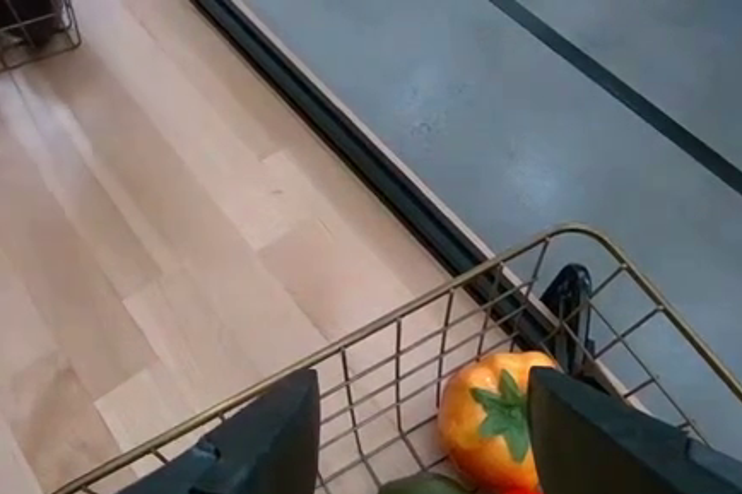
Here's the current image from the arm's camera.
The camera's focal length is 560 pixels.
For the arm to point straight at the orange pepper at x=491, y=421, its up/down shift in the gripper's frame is 104 millimetres down.
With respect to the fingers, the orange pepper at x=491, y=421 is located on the right.
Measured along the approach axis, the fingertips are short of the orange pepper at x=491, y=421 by 161 millimetres.
